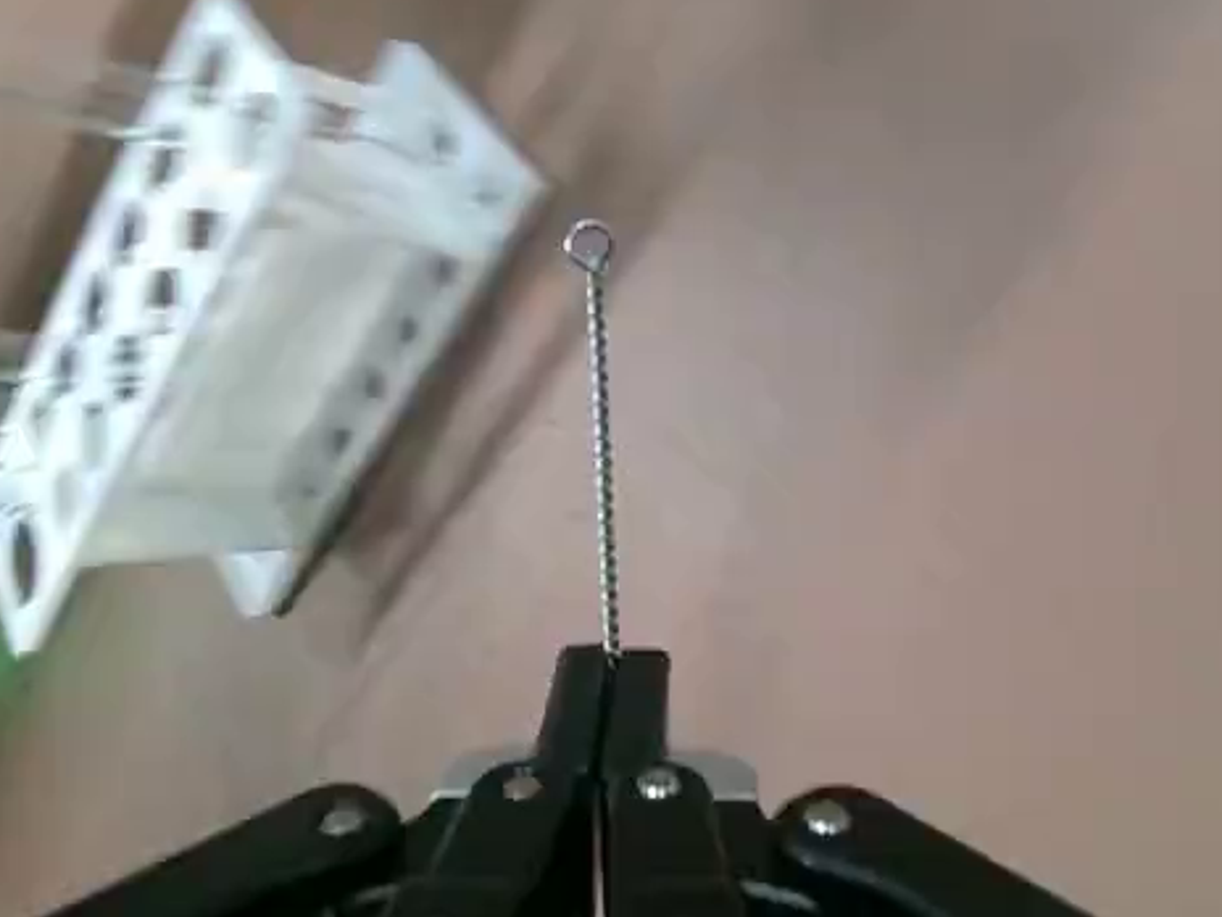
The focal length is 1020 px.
Operator: Do you know how wide the white perforated rack at pixel column 293, row 235 is?
Robot: Around 4.7 inches, I'd say.
Operator: The white perforated rack at pixel column 293, row 235, length end to end?
Robot: Roughly 8.5 inches at its longest.
